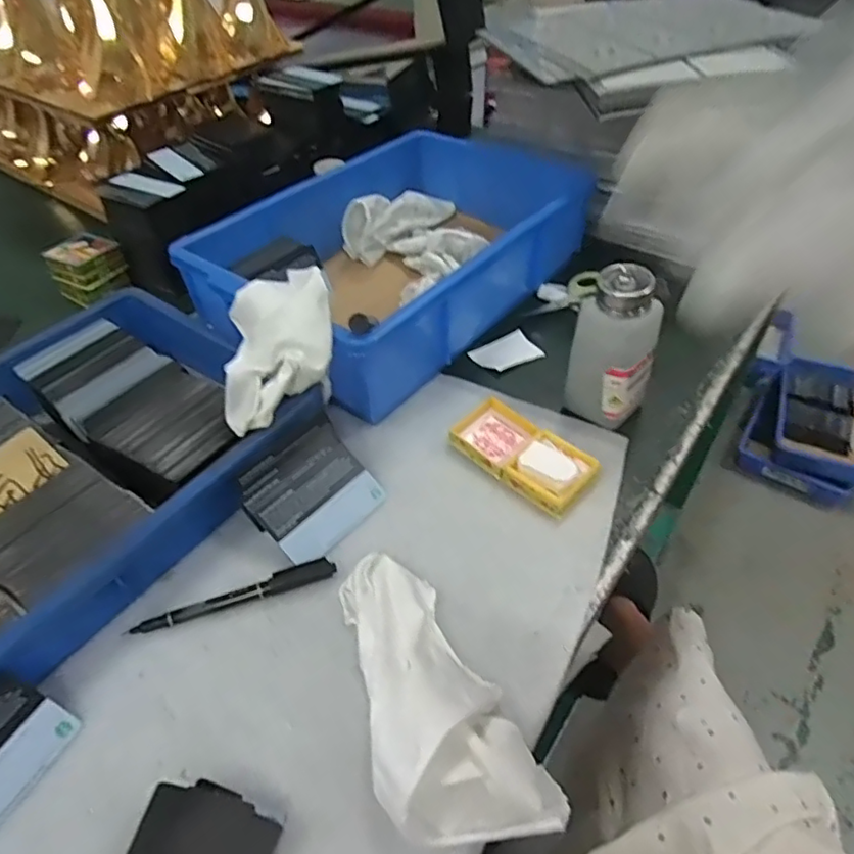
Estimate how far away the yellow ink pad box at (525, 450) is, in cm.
46.7
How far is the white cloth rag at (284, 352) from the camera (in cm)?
44.9
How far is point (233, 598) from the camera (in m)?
0.385
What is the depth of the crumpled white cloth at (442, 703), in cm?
33.0
